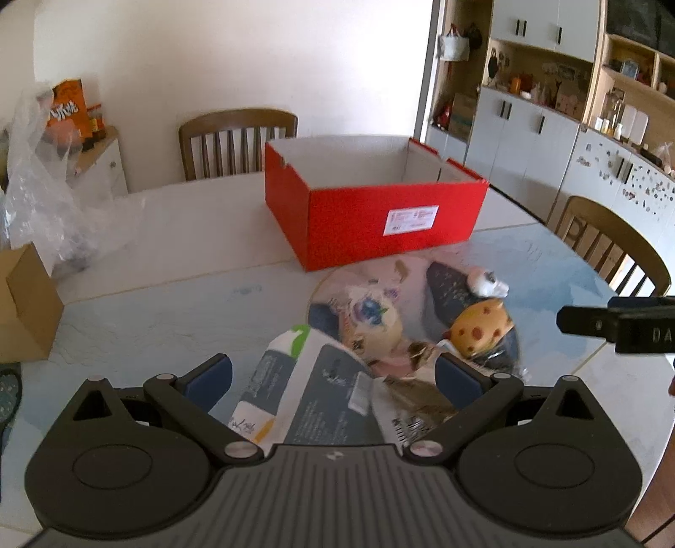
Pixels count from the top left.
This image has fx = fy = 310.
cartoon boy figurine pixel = cartoon boy figurine not found
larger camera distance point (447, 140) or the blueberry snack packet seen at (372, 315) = point (447, 140)
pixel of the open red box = (372, 219)
